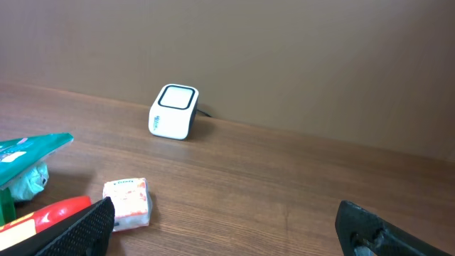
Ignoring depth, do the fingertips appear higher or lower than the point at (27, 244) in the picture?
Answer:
The fingertips are higher in the picture.
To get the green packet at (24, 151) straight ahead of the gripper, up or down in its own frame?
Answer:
It's down in the gripper's frame.
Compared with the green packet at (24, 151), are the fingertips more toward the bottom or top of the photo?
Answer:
The fingertips are closer to the bottom edge than the green packet at (24, 151).
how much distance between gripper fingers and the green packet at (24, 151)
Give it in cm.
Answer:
I estimate 32 cm.
